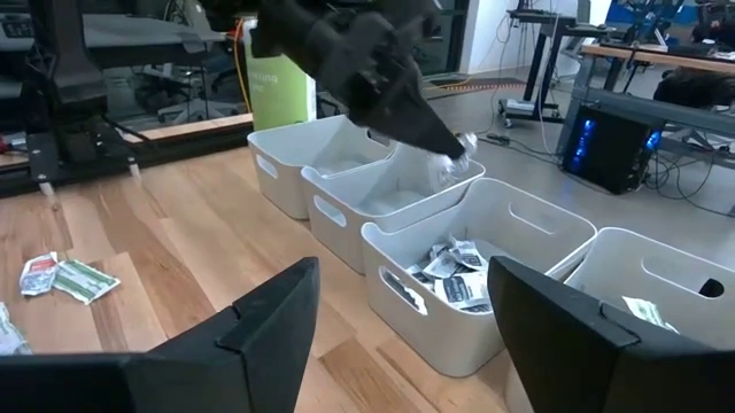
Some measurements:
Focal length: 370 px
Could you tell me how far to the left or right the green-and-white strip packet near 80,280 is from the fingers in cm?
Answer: 30.3 centimetres to the left.
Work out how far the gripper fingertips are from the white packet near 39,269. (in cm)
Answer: About 44.6 centimetres.
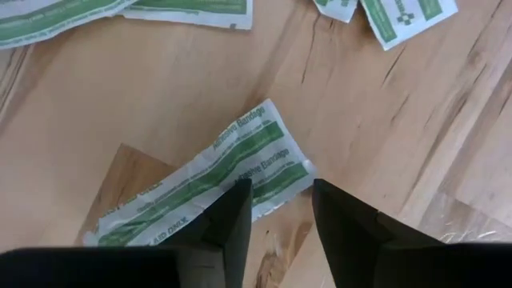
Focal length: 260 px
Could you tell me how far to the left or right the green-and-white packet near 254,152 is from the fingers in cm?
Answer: 1.2 centimetres to the left.
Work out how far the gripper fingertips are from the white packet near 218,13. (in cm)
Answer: About 7.3 centimetres.
